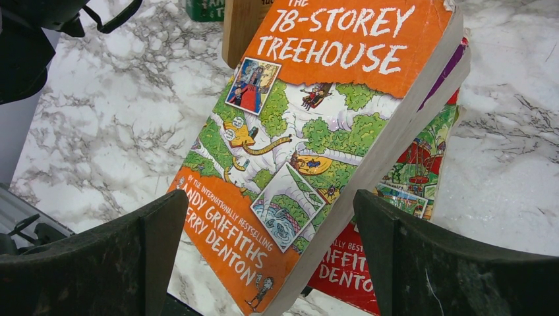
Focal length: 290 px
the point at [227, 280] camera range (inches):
6.9
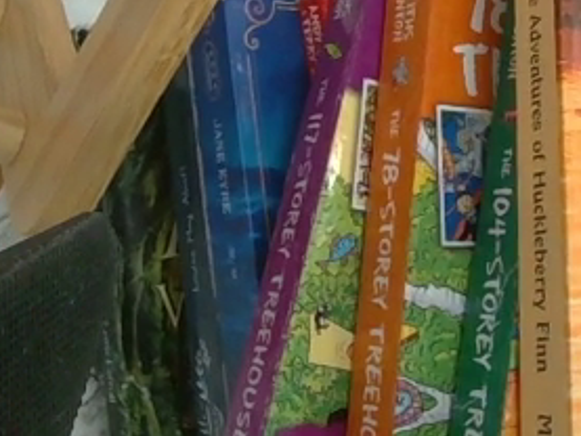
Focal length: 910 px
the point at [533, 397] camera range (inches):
8.3
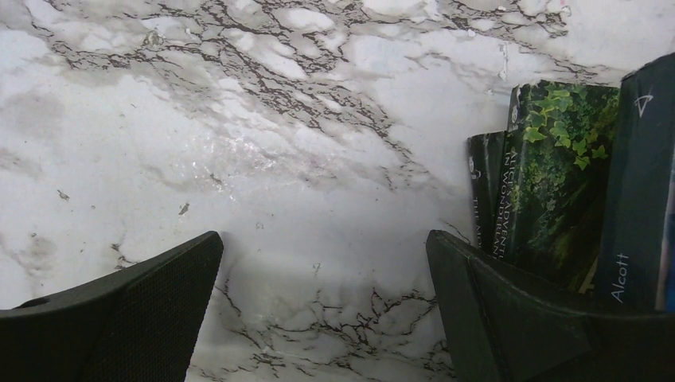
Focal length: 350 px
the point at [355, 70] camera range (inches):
6.0
